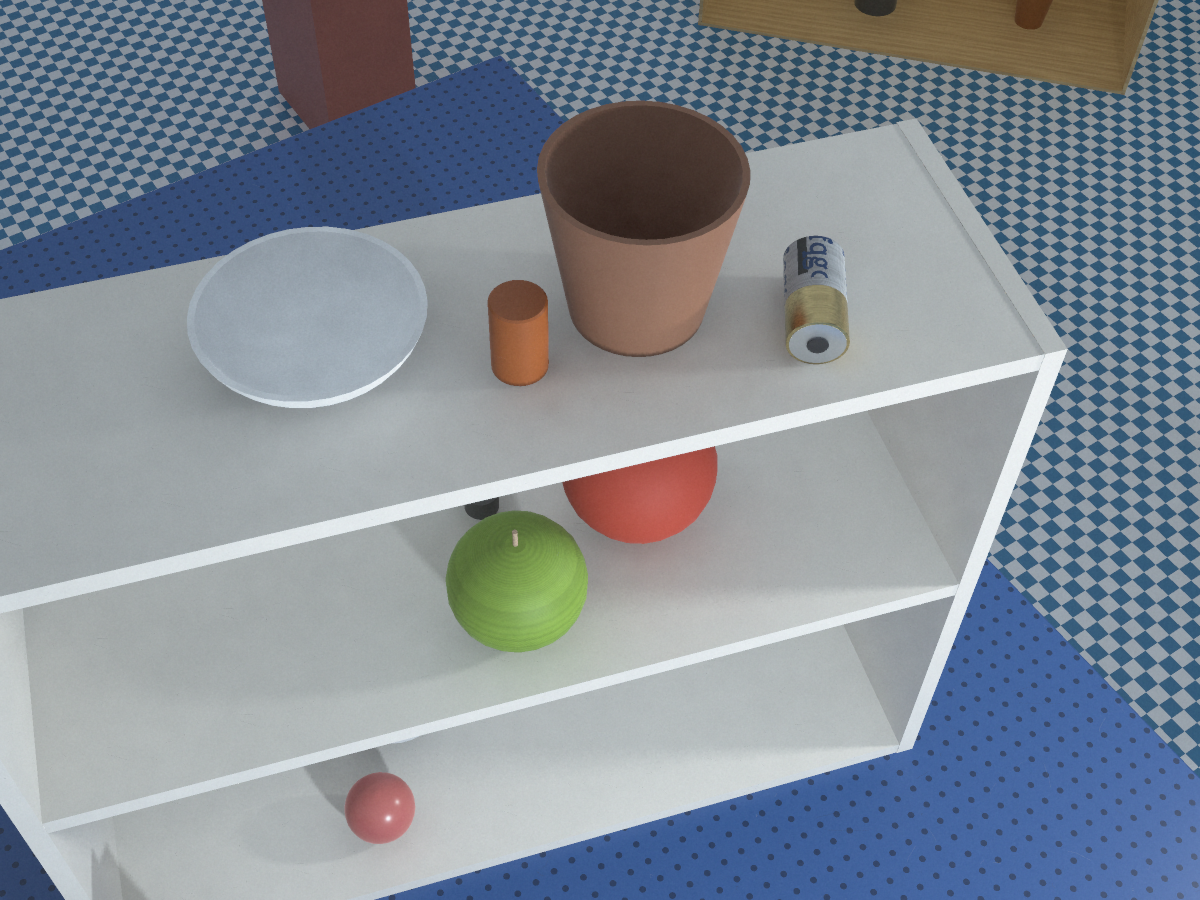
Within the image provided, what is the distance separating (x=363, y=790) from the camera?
2.802 ft

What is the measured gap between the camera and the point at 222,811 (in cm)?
88.6

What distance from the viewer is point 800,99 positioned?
2.382 m

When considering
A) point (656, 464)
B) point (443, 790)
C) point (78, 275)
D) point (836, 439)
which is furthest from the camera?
point (78, 275)

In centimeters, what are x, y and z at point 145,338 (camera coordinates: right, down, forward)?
(-18.9, -4.6, 63.7)

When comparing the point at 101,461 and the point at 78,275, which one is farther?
the point at 78,275

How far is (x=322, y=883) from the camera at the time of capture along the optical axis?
2.822ft

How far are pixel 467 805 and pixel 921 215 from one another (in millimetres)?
433

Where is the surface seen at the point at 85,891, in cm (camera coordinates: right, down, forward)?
(-25.4, 21.8, 75.5)

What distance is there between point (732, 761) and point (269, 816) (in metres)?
0.273

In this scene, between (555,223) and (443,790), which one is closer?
(555,223)

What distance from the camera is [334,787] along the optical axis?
0.896m

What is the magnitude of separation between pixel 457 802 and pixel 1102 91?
1.911m

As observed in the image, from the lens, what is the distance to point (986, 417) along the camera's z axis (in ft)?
2.318

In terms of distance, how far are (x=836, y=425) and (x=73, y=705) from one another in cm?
42.0

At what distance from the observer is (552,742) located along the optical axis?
36.08 inches

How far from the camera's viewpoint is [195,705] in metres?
0.730
